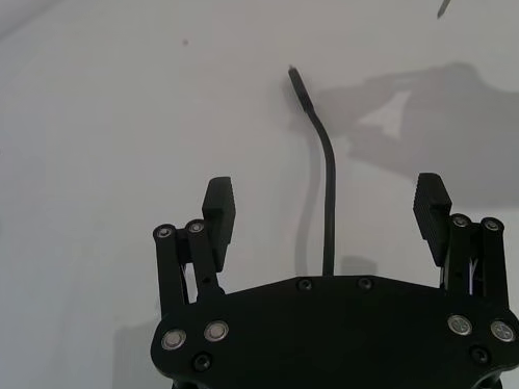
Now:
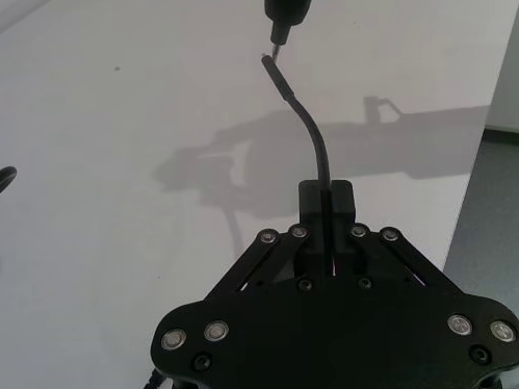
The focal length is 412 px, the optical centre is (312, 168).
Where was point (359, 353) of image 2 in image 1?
on the gripper
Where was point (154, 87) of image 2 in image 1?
[226, 68]
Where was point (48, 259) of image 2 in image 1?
[80, 280]
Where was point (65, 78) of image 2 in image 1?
[127, 50]
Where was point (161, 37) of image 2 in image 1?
[239, 8]
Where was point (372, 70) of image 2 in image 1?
[511, 64]
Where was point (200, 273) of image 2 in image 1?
hidden
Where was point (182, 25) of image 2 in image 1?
out of view
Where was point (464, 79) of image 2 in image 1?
out of view
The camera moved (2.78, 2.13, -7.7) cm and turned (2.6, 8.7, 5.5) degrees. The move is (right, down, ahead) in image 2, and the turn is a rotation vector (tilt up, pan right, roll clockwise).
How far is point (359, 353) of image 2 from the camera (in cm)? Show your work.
Same point in image 1: it moves with the camera, so can't triangulate
Estimated depth ≈ 9.4 cm
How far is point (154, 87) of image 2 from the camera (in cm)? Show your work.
Same point in image 1: (226, 68)
Lens distortion: small
Without the rotation = (226, 68) rotated by (-2.6, -8.7, -5.5) degrees = (150, 95)
Shift in y = 95 - 87 = 8 px, too small to triangulate
Estimated depth ≈ 37.0 cm
